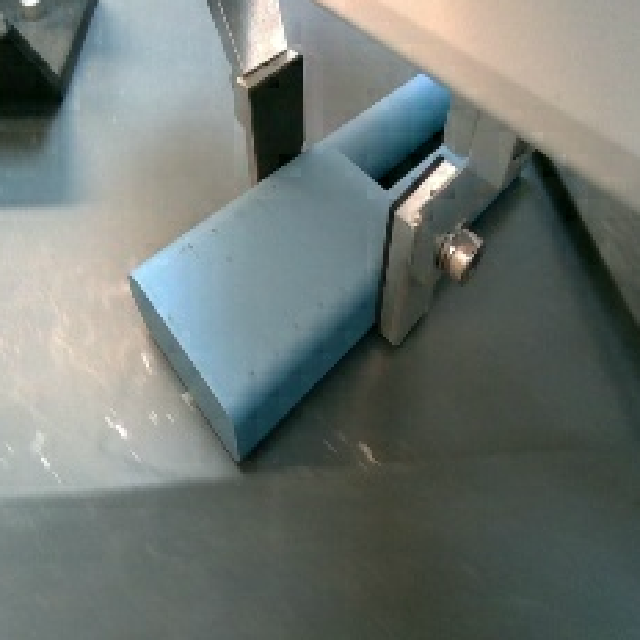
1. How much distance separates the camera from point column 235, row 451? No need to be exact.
Approximately 0.11 m
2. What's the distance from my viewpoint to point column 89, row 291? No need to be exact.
Approximately 0.14 m
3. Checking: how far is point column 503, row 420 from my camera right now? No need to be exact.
Approximately 0.13 m
